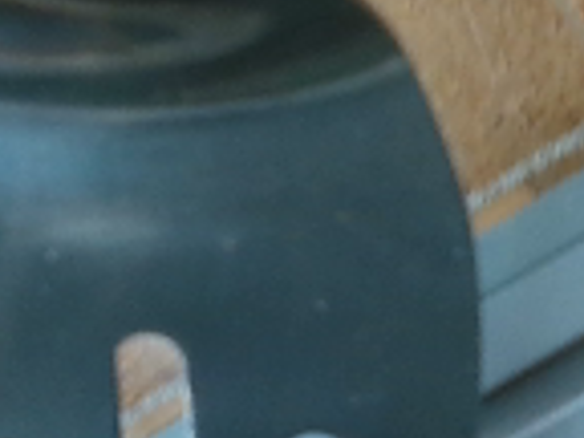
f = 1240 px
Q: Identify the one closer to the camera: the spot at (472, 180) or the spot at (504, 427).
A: the spot at (504, 427)
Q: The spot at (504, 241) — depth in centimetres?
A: about 20.4 centimeters
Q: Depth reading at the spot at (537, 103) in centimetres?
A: about 26.3 centimeters
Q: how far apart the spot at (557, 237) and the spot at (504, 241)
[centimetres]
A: about 0.9 centimeters
